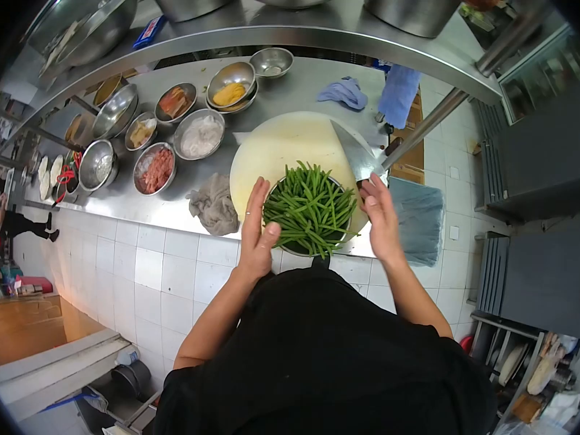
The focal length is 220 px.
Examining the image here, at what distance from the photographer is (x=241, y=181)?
52.5 centimetres

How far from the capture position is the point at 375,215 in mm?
346

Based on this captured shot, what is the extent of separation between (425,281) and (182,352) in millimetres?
1533

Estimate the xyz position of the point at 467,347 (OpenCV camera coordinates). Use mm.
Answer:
(1332, 954, 1050)

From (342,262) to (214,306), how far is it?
117.2 cm

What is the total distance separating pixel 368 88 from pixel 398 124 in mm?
208

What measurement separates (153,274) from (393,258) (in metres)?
1.55

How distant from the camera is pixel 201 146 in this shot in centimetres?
59.6

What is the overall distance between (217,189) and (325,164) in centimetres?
31.2

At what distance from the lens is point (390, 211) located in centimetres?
35.7

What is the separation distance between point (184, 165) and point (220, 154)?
0.12 metres

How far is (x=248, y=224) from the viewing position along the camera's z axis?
36.6 centimetres

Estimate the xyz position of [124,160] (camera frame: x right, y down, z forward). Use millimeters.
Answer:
(-660, -235, 686)

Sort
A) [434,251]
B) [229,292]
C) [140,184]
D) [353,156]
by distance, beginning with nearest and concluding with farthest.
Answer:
[229,292] < [353,156] < [140,184] < [434,251]

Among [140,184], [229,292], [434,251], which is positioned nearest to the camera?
[229,292]

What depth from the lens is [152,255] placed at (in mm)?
1355

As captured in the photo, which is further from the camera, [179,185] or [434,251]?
[434,251]

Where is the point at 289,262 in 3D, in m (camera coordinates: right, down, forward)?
(-0.001, 0.282, 1.384)

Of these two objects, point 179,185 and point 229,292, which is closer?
point 229,292

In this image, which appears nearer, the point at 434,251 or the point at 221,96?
the point at 221,96

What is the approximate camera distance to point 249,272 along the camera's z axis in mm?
364

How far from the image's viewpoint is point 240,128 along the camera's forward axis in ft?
2.19

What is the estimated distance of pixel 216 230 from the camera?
1.939 ft
